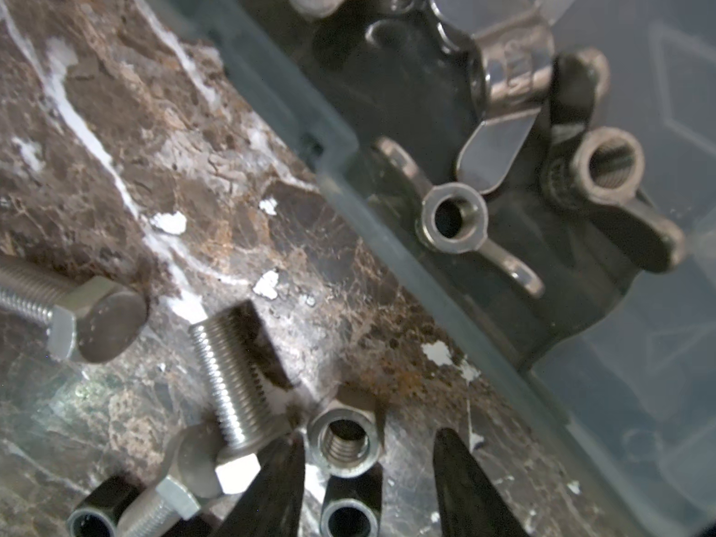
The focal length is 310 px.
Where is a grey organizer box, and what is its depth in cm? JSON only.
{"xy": [652, 372], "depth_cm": 10.1}
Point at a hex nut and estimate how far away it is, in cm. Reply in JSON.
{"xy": [344, 433], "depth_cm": 11.3}
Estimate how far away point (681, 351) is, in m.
0.099
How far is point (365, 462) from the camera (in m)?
0.101
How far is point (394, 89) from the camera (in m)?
0.094
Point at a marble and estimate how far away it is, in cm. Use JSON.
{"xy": [97, 132], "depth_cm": 10.4}
